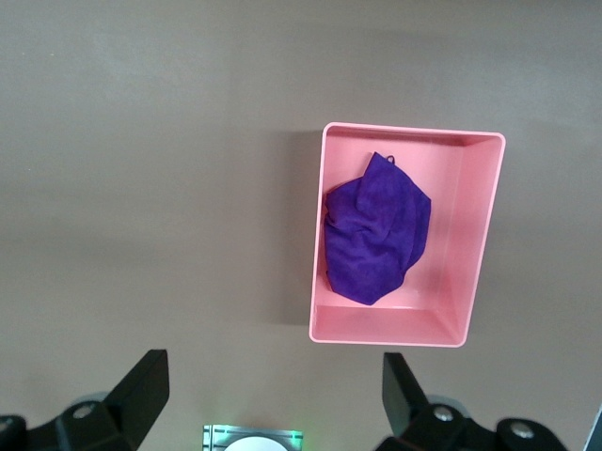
The estimated width of the cloth is 0.204m.
From the cloth at [375, 241] to the bin at [404, 329] it is 0.152m.
The distance from the camera to the bin is 0.592m.
